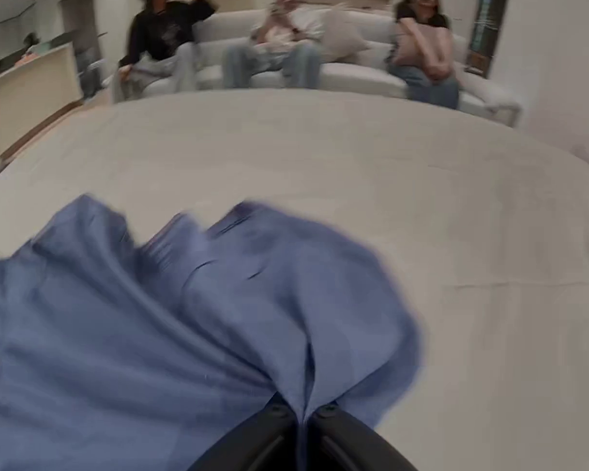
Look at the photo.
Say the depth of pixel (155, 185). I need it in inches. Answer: Maybe 12.1 in.
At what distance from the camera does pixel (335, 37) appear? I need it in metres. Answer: About 1.527 m from the camera.
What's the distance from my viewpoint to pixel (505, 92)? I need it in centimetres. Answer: It's roughly 125.1 cm from the lens.
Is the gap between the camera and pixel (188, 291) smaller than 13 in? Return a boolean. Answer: true
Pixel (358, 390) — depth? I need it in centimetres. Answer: 11.6 cm from the camera.
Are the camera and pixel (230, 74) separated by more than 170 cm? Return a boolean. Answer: false
